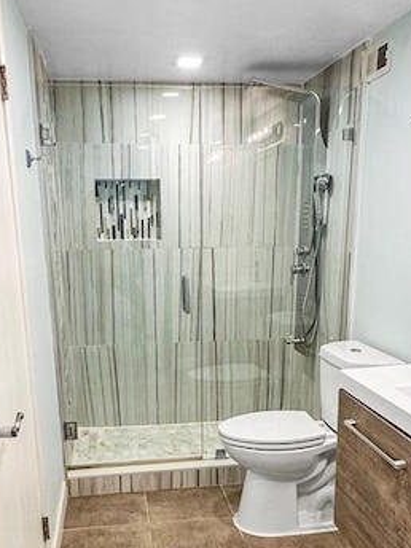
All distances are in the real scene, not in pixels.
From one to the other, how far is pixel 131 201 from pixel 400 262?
1.61 metres

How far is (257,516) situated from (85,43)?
7.71 feet

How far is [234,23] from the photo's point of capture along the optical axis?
2.51 meters

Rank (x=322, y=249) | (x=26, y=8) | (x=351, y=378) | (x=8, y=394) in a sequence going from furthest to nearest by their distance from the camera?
1. (x=322, y=249)
2. (x=26, y=8)
3. (x=351, y=378)
4. (x=8, y=394)

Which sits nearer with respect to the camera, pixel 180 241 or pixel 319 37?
pixel 319 37

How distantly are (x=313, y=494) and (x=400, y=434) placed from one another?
1.17m

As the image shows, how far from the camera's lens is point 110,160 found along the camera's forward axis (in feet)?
10.9

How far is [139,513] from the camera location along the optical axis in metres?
2.62

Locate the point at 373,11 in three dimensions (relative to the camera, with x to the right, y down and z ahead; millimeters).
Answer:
(654, -989, 2438)

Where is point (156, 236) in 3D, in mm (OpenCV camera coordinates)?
(-302, -185, 3398)

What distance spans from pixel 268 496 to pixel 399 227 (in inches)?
52.7

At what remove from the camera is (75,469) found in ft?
9.39

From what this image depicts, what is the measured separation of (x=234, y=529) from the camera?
8.09 feet

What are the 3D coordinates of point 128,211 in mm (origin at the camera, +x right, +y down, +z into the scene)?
(-468, -331, 3362)

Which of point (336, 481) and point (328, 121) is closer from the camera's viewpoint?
point (336, 481)

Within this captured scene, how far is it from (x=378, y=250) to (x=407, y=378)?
100 cm

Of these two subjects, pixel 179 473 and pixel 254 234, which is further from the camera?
pixel 254 234

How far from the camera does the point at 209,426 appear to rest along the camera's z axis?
3369mm

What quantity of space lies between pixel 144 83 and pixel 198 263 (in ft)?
3.50

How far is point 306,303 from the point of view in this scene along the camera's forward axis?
3.36 metres

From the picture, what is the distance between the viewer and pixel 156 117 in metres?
3.45

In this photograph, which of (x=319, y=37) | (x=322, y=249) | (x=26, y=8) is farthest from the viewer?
(x=322, y=249)

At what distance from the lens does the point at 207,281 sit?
344cm
